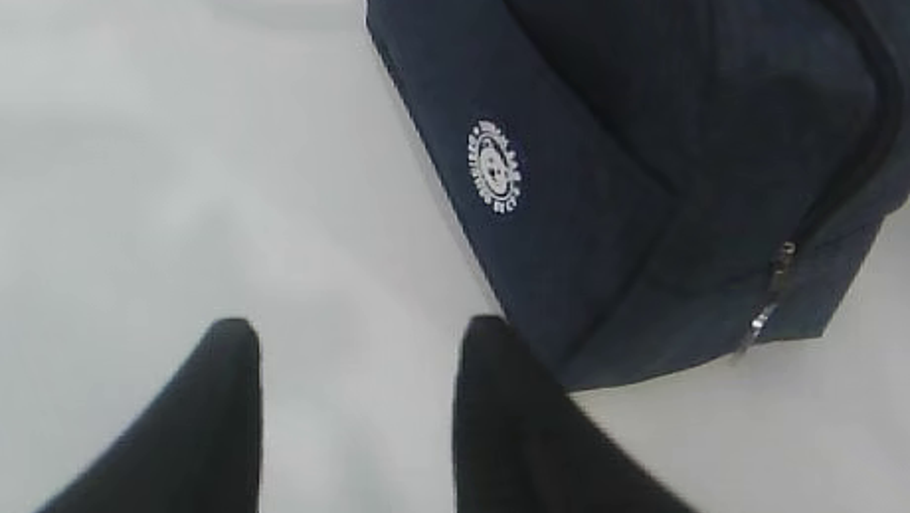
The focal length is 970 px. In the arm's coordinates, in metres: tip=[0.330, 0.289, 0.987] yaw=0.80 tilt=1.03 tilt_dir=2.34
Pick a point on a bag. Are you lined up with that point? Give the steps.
Bag: at (657, 24)
Going straight down, the gripper lands: below the image
Gap right in the image ≈ 0.088 m
Gap up in the image ≈ 0.138 m
Image right, in the arm's axes = (cos(yaw), sin(yaw)) = (cos(0.80), sin(0.80)) = (0.697, 0.717)
Image up, in the arm's axes = (-sin(yaw), cos(yaw)) = (-0.717, 0.697)
Move = gap right × image right + gap up × image up = 0.088 × (0.697, 0.717) + 0.138 × (-0.717, 0.697) = (-0.038, 0.159) m
Target = tip + move = (0.330, 0.289) + (-0.038, 0.159) = (0.292, 0.448) m
Distance to move = √((-0.038)² + 0.159²) = 0.163 m
Lined up (within 0.02 m)? 0.163 ≥ 0.02, so no
